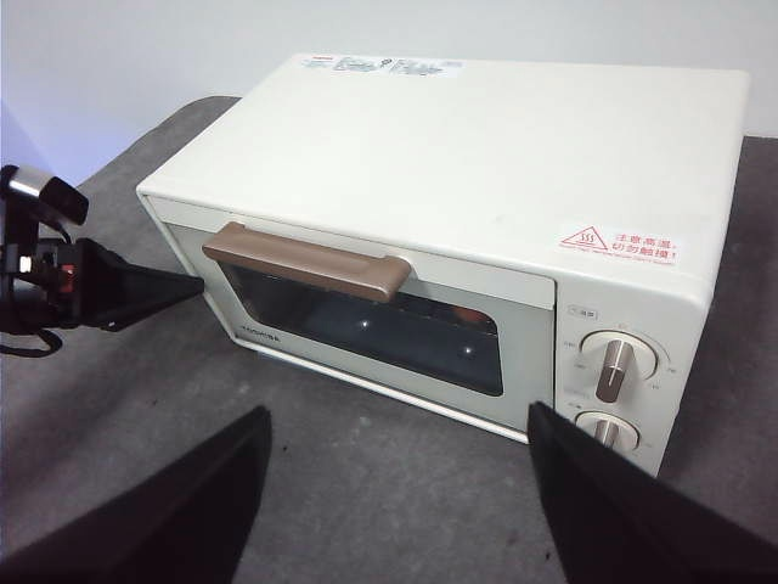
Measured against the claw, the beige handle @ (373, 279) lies left.
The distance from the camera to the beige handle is 0.294 meters.
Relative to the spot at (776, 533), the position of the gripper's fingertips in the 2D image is higher.
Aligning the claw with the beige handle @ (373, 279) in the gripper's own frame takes 0.014 meters to the left and 0.029 meters down.
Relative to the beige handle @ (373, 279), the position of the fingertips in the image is lower.
